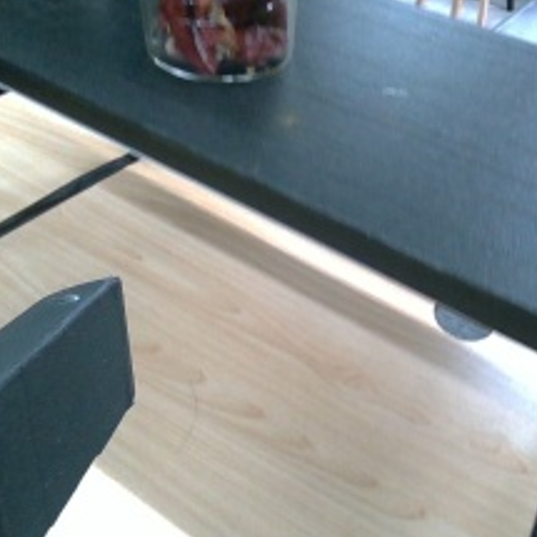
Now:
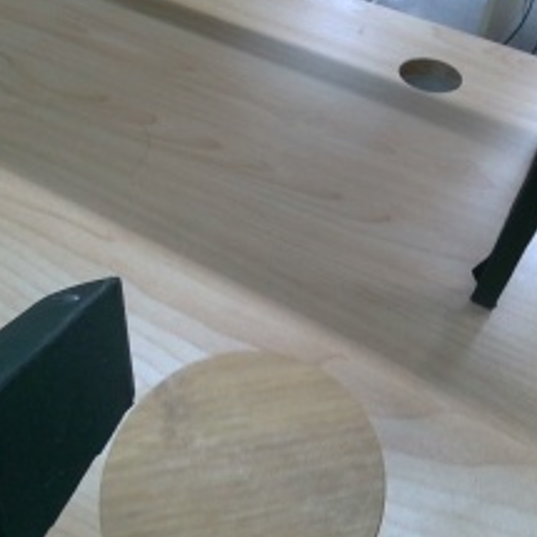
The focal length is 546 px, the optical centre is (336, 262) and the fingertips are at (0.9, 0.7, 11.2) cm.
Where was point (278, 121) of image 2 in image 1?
[317, 379]
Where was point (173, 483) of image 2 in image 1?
out of view
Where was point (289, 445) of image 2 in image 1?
out of view
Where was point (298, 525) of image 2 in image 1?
out of view
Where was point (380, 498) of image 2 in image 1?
out of view
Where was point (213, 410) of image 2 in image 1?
out of view
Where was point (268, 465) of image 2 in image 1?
out of view
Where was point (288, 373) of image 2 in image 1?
out of view
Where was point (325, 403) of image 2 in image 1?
out of view
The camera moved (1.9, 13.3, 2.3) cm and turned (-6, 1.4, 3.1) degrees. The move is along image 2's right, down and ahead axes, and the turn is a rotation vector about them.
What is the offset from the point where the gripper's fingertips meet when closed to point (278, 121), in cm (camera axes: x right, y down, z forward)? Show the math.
In image 1: (317, 379)
Lens distortion: small
Corrected for the turn = (317, 379) rotated by (6, -1.4, -3.1) degrees = (309, 322)
Shift in y = 322 − 121 = 201 px
Pixels from centre = 322 − 262 = 60 px
Depth = (focal length × move down − pixels from centre × move ahead) / shift = (546 × 13.3 − 60 × 2.3) / 201 = (7261.8 − 138) / 201 = 7123.8 / 201 = 35.4 cm
Right of the camera = (x − centre x) × depth / focal length = (278 − 336) × 35.4 / 546 = -3.8 cm
Down from the camera = (y − centre y) × depth / focal length = (121 − 262) × 35.4 / 546 = -9.1 cm
From the fingertips = (right, down, depth) − fingertips = (-3.8, -9.1, 35.4) − (0.9, 0.7, 11.2) = (-4.7, -9.8, 24.2) cm
Between the fingers? no
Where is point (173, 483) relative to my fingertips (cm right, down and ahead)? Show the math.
In image 1: out of view, so can't triangulate
Estimated depth ≈ 12.3 cm
Right of the camera = (x − centre x) × depth / focal length = (173 − 336) × 12.3 / 546 = -3.7 cm
Down from the camera = (y − centre y) × depth / focal length = (483 − 262) × 12.3 / 546 = 5.0 cm
From the fingertips = (right, down, depth) − fingertips = (-3.7, 5.0, 12.3) − (0.9, 0.7, 11.2) = (-4.6, 4.3, 1.1) cm
Between the fingers? no
